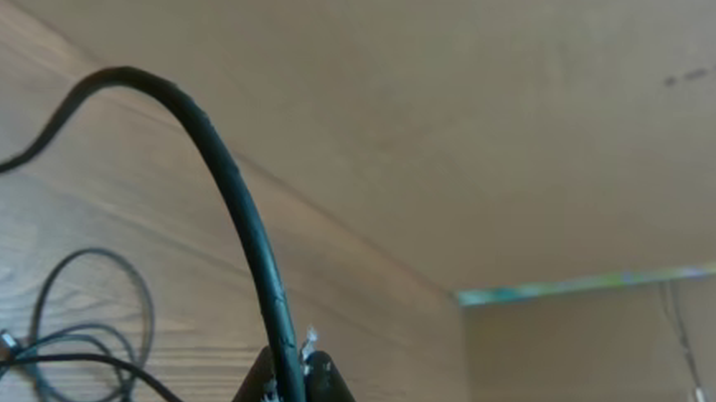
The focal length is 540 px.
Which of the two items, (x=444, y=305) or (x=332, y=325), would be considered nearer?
(x=332, y=325)

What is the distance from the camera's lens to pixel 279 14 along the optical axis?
526 mm

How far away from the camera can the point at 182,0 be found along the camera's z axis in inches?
19.70

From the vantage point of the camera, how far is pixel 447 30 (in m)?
0.557

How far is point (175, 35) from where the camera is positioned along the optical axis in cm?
54.2

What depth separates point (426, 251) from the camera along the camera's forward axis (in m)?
1.093

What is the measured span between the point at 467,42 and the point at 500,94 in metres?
0.108

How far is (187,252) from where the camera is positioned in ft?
2.028

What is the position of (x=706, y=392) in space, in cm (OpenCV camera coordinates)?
(66.9, 37.0, 111.4)

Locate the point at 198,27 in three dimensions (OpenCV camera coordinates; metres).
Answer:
(-0.164, -0.179, 0.532)

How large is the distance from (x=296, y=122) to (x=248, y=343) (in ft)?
0.946

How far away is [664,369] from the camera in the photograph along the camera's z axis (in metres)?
1.162

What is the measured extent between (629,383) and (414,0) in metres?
1.011

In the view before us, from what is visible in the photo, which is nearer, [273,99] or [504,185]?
[273,99]

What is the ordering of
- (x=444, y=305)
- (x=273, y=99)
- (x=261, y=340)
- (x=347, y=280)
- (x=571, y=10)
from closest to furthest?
1. (x=571, y=10)
2. (x=273, y=99)
3. (x=261, y=340)
4. (x=347, y=280)
5. (x=444, y=305)

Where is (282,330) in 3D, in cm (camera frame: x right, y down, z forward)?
(-1.2, 2.1, 8.6)

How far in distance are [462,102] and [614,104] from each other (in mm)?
185

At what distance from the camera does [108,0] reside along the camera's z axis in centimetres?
49.4

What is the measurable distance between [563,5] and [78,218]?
1.695 ft

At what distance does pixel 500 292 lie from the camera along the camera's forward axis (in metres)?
1.326

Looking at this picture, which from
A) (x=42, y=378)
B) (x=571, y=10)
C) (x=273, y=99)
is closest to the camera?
(x=42, y=378)

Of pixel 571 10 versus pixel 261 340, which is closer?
pixel 571 10

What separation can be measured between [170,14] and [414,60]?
0.866 feet
